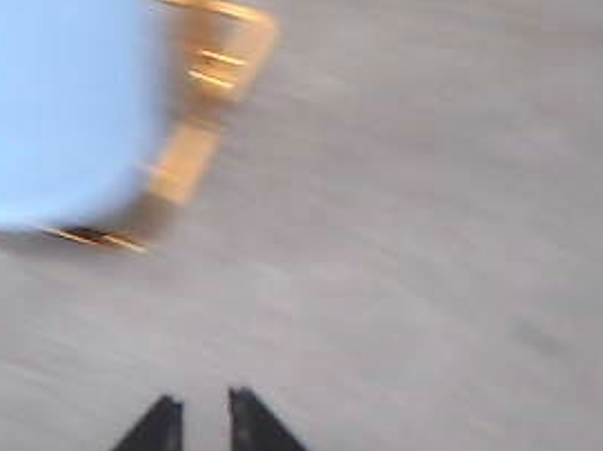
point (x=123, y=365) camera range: 29.5cm
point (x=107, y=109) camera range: 26.7cm
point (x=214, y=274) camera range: 31.7cm
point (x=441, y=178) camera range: 34.4cm
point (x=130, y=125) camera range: 27.7cm
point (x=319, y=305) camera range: 31.0cm
